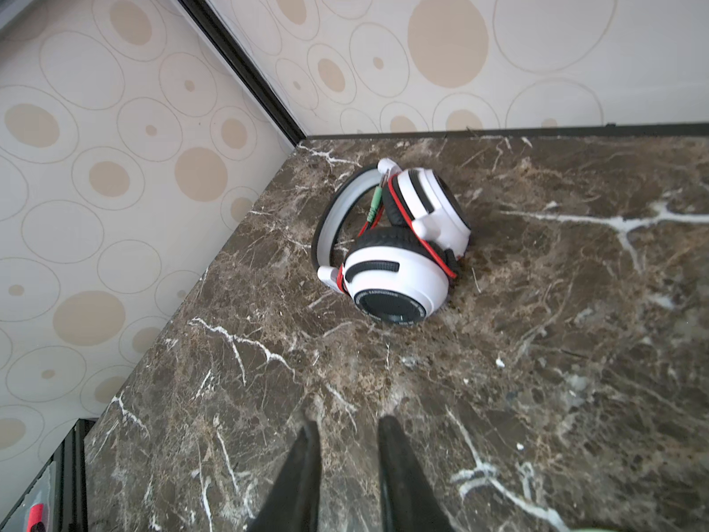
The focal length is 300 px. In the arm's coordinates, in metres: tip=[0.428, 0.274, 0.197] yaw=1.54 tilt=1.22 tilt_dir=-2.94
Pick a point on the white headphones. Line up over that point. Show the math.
White headphones: at (396, 270)
Going straight down, the gripper lands at: (479, 482)
Offset right in the image ≈ -0.010 m
Offset up in the image ≈ 0.127 m
Image right, in the arm's axes = (cos(yaw), sin(yaw)) = (cos(1.54), sin(1.54)) = (0.031, 1.000)
Image up, in the arm's axes = (-sin(yaw), cos(yaw)) = (-1.000, 0.031)
Move = offset right × image right + offset up × image up = -0.010 × (0.031, 1.000) + 0.127 × (-1.000, 0.031) = (-0.127, -0.006) m
New position = tip + move = (0.428, 0.274) + (-0.127, -0.006) = (0.301, 0.268) m
Distance to move = √((-0.127)² + (-0.006)²) = 0.127 m
Lined up before the move (within 0.02 m)? 0.127 ≥ 0.02, so no
